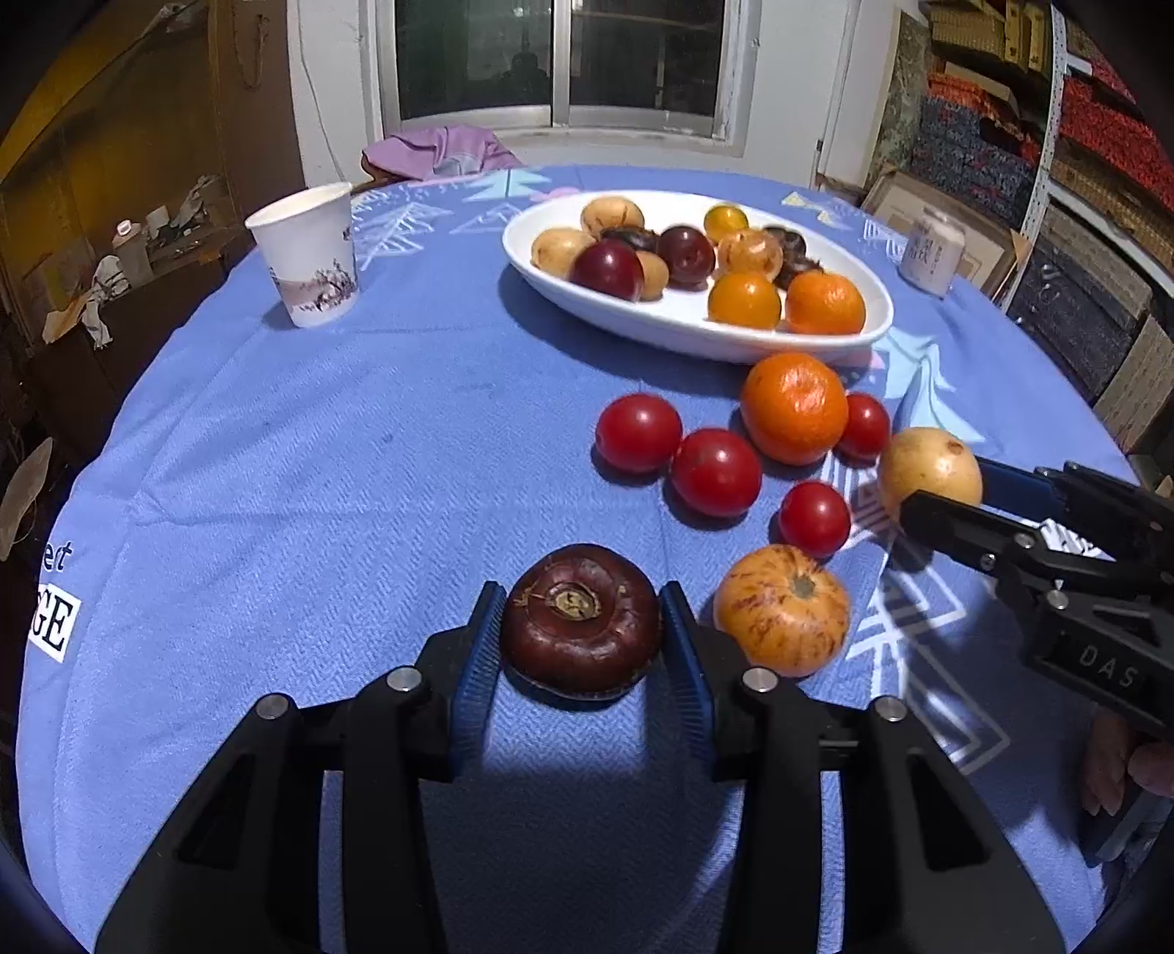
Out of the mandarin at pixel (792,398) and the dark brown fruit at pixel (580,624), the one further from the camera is the mandarin.
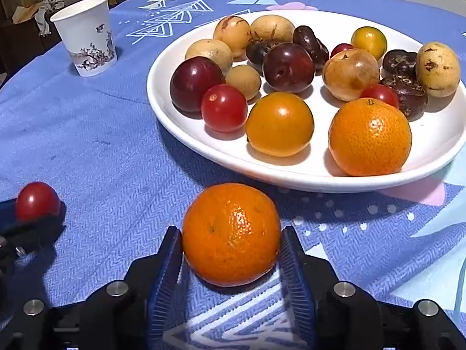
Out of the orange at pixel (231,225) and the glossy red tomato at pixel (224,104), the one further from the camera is the glossy red tomato.
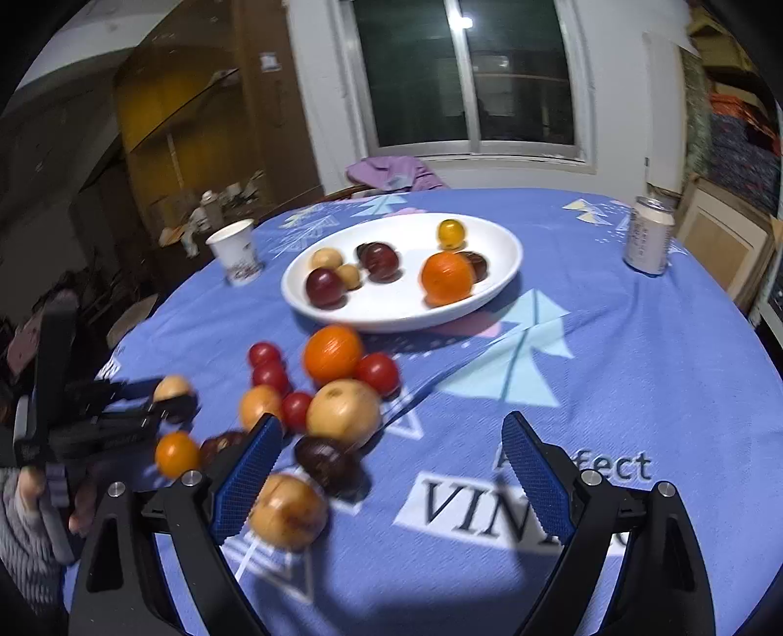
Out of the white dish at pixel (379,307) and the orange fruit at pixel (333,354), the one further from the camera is the white dish.
